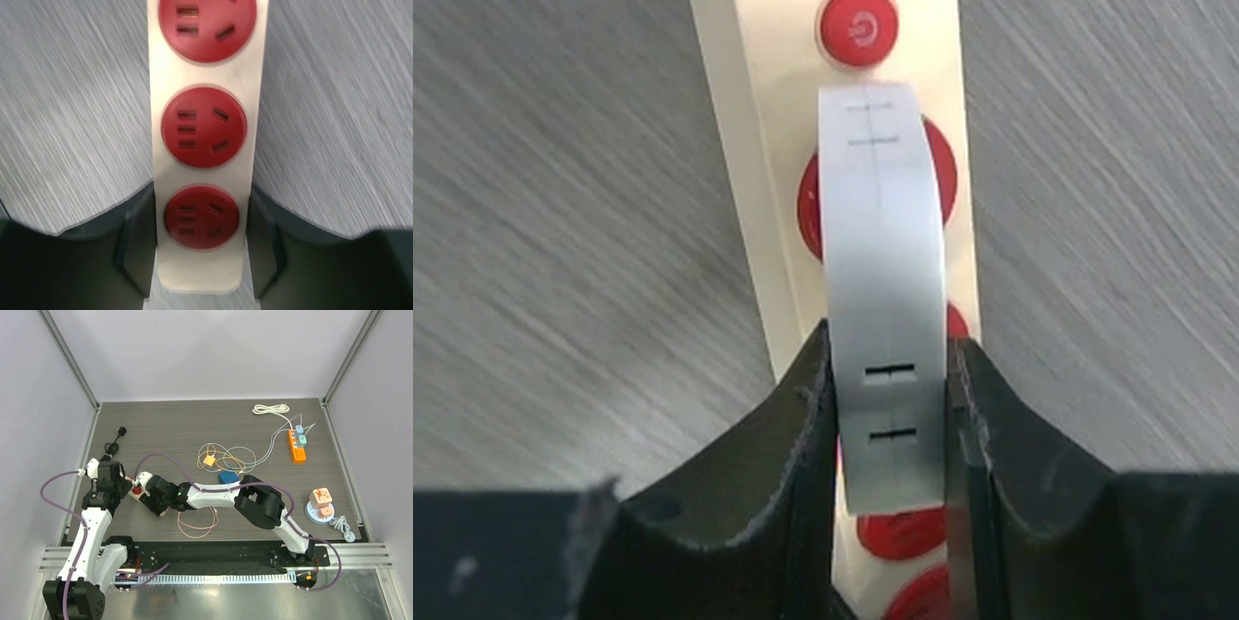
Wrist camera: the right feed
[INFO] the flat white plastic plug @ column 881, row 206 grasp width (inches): 0.7
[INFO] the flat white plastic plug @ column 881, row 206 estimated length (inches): 2.8
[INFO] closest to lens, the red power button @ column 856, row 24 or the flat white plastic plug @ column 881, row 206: flat white plastic plug
